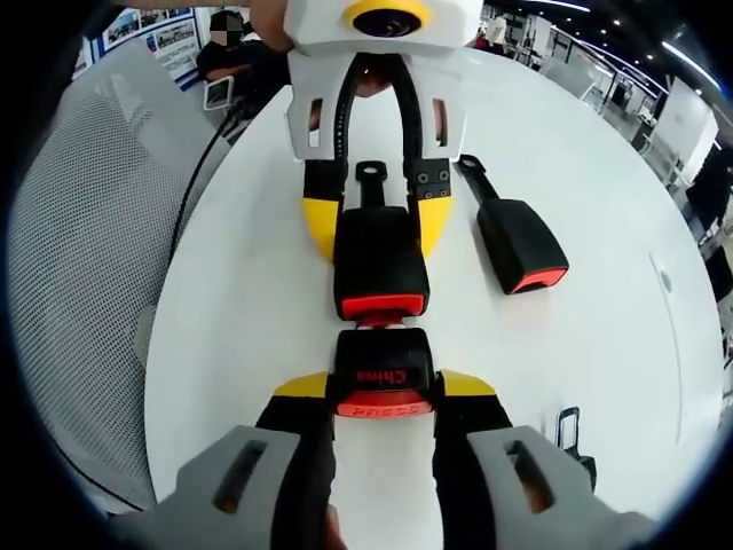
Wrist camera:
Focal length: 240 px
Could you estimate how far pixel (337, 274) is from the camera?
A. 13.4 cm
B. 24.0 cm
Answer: A
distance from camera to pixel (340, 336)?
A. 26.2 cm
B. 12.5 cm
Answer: B
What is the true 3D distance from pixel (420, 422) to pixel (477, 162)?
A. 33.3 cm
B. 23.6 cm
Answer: B
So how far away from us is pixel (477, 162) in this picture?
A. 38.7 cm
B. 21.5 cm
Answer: B
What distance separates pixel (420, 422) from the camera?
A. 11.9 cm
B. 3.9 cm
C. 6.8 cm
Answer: A
